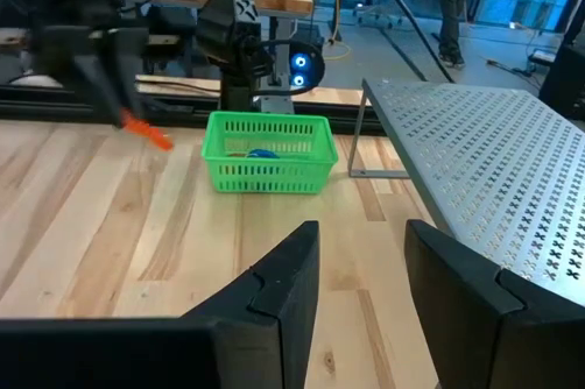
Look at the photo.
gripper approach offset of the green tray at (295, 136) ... 0.413 m
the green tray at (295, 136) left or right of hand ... Left
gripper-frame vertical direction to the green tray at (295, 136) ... Down
